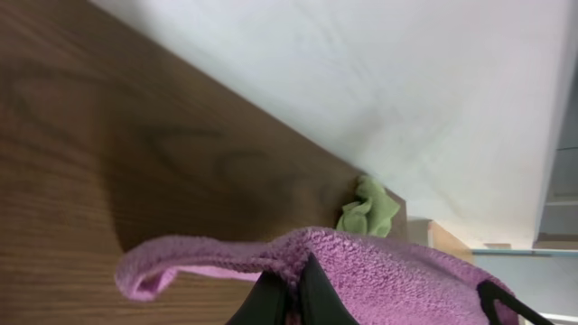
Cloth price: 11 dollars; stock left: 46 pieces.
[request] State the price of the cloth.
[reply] 11 dollars
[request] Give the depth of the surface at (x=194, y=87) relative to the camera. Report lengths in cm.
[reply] about 34.7 centimetres
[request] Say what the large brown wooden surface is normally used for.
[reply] putting things on
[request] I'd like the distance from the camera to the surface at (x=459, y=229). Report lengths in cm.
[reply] about 140.9 centimetres
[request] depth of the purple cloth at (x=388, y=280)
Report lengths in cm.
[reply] about 14.9 centimetres
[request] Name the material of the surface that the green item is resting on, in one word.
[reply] wood
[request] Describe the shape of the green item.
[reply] irregular and crumpled
